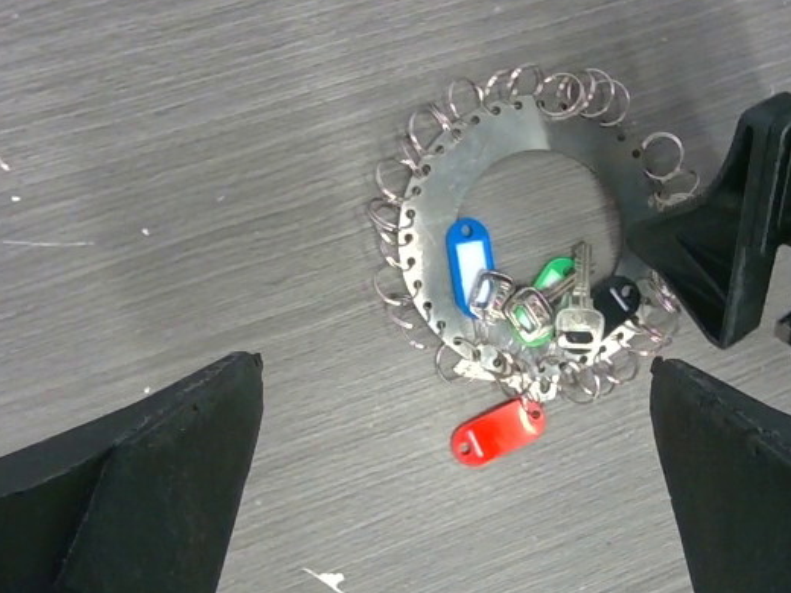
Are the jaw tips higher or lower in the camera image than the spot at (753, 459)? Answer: Higher.
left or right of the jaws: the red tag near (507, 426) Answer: Right.
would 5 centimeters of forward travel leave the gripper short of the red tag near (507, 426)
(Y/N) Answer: Y.
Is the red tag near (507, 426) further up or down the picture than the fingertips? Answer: Down.
